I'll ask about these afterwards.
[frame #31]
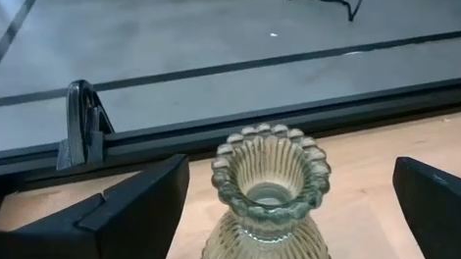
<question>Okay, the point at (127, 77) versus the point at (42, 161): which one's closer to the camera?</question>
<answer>The point at (42, 161).</answer>
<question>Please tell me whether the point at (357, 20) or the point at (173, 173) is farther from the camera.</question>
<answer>The point at (357, 20).</answer>
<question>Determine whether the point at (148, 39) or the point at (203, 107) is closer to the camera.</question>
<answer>The point at (203, 107).</answer>
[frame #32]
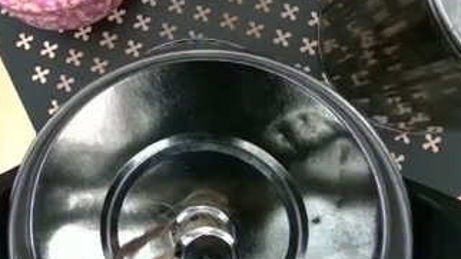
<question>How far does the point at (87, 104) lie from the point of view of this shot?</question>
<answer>0.08 m.</answer>
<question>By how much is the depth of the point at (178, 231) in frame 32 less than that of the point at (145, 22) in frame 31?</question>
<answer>1.98 m.</answer>
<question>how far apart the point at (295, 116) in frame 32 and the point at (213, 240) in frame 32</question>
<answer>0.03 m.</answer>
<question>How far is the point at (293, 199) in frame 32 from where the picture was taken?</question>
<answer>0.09 m.</answer>
